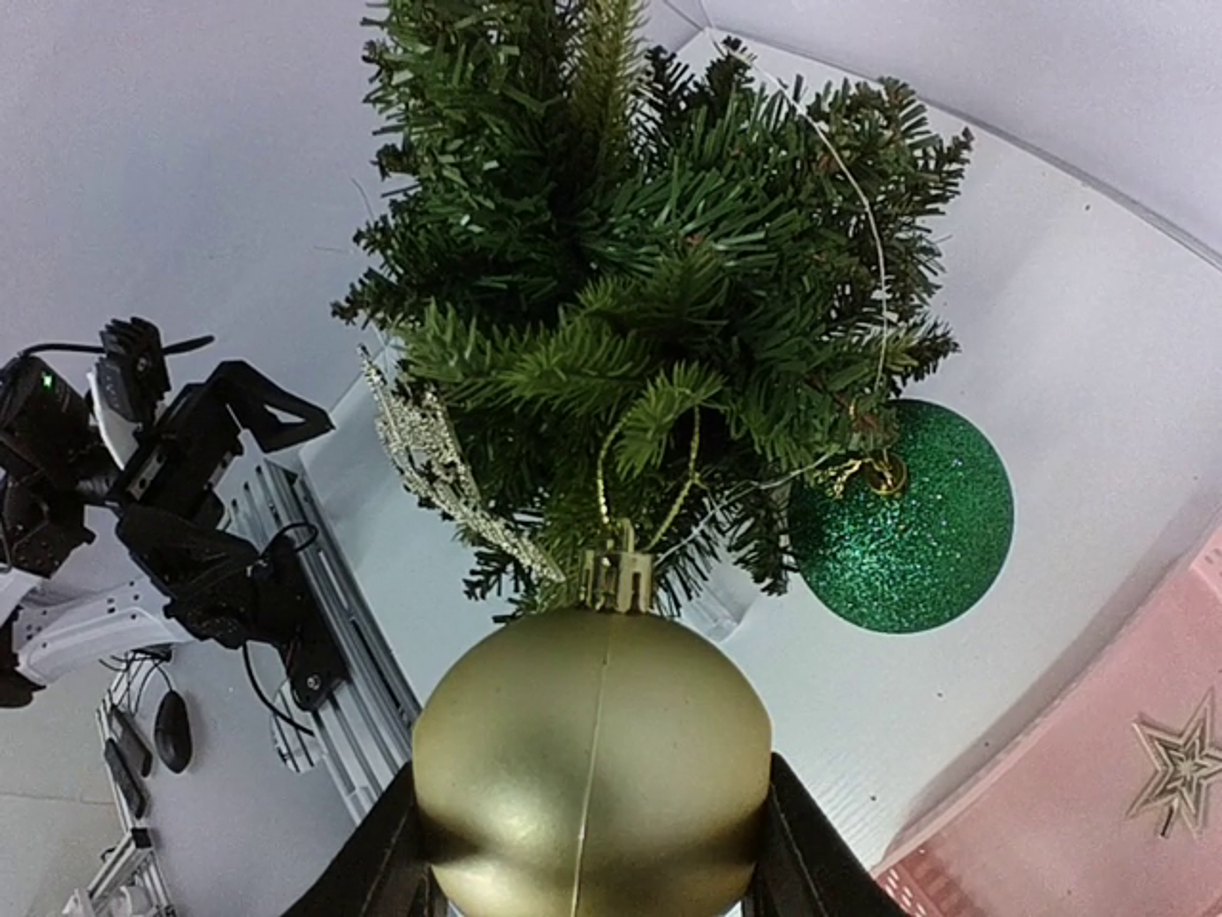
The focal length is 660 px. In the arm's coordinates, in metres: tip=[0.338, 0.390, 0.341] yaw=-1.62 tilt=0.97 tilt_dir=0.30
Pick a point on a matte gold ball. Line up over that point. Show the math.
Matte gold ball: at (592, 765)
Going straight down, the gripper lands at: (836, 736)
Error right in the image ≈ 0.012 m (as if seen from straight overhead; perspective puts the point's pixel left of the landing spot)
Error up in the image ≈ 0.006 m (as if seen from straight overhead; perspective puts the point's pixel below the landing spot)
Image right, in the arm's axes = (cos(yaw), sin(yaw)) = (cos(-1.62), sin(-1.62)) = (-0.049, -0.999)
Image up, in the arm's axes = (-sin(yaw), cos(yaw)) = (0.999, -0.049)
Move = error right × image right + error up × image up = 0.012 × (-0.049, -0.999) + 0.006 × (0.999, -0.049) = (0.005, -0.012) m
New position = tip + move = (0.338, 0.390) + (0.005, -0.012) = (0.343, 0.378) m
Length of the move = √(0.005² + (-0.012)²) = 0.013 m
Lined up before moving (within 0.02 m)? 0.013 < 0.02, so yes
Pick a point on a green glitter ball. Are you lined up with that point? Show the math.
Green glitter ball: at (902, 516)
Going straight down, the gripper lands at: (836, 736)
Error right in the image ≈ 0.053 m
Error up in the image ≈ 0.063 m
Image right, in the arm's axes = (cos(yaw), sin(yaw)) = (cos(-1.62), sin(-1.62)) = (-0.049, -0.999)
Image up, in the arm's axes = (-sin(yaw), cos(yaw)) = (0.999, -0.049)
Move = error right × image right + error up × image up = 0.053 × (-0.049, -0.999) + 0.063 × (0.999, -0.049) = (0.060, -0.056) m
New position = tip + move = (0.338, 0.390) + (0.060, -0.056) = (0.398, 0.334) m
Length of the move = √(0.060² + (-0.056)²) = 0.082 m
Lined up (within 0.02 m)? 0.082 ≥ 0.02, so no
